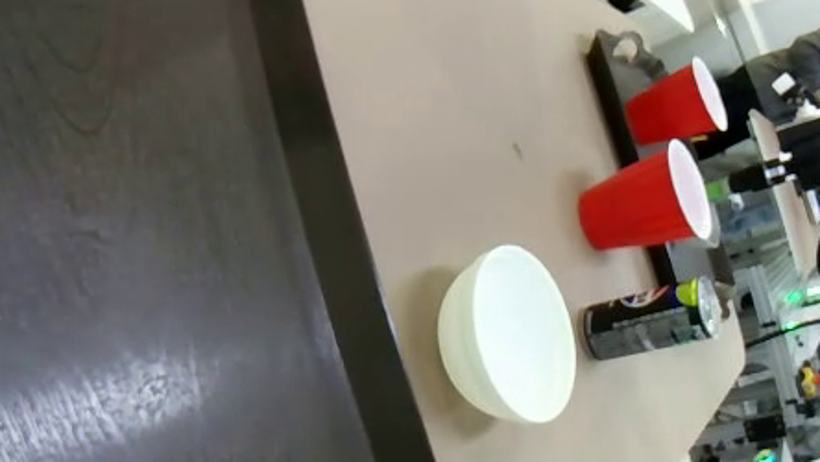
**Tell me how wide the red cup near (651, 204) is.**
7.4 centimeters.

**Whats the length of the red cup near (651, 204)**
12.0 centimeters.

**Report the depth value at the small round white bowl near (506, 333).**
42.4 centimeters.

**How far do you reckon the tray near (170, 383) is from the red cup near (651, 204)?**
41.4 centimeters.

